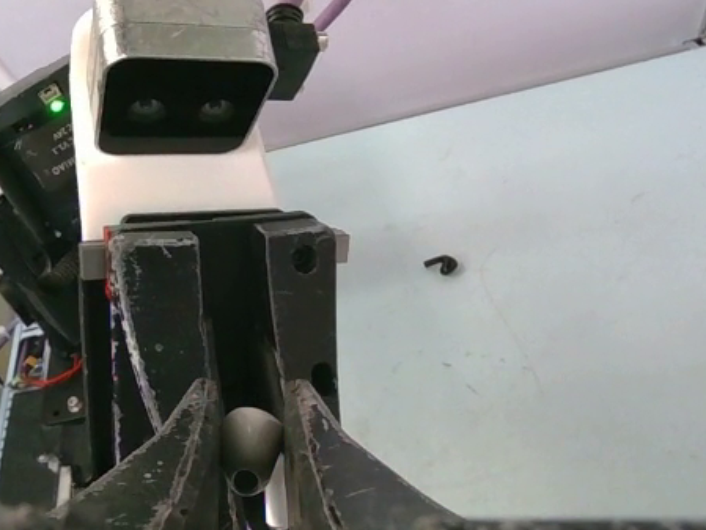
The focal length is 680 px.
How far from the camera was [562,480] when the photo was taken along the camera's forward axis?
500 millimetres

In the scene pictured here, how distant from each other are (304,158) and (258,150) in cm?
61.1

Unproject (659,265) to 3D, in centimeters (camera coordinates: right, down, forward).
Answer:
(26.1, 0.1, 62.7)

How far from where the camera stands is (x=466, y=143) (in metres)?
0.78

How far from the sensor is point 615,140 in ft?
2.44

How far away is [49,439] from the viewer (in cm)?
56.3

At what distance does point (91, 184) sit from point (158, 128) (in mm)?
25

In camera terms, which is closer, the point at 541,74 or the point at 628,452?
the point at 628,452

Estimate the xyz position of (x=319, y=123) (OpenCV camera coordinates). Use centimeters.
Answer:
(-4.6, -18.3, 89.6)

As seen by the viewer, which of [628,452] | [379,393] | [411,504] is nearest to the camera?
[411,504]

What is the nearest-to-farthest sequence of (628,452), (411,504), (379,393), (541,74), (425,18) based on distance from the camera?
1. (411,504)
2. (628,452)
3. (379,393)
4. (425,18)
5. (541,74)

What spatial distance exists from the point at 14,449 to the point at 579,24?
79.0 cm

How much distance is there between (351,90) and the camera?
873 mm

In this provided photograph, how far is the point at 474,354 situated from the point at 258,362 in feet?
1.36

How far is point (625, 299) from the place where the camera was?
0.60m

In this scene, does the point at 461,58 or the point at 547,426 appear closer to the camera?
the point at 547,426

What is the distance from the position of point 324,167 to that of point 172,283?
62.6 cm

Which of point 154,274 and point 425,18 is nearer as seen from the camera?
point 154,274

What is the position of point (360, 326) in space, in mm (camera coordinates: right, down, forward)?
(5, 56, 616)

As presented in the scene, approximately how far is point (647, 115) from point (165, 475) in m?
0.78

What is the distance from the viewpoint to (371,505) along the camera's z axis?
78mm

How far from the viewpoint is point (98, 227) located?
7.06 inches

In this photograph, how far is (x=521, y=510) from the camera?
487 mm
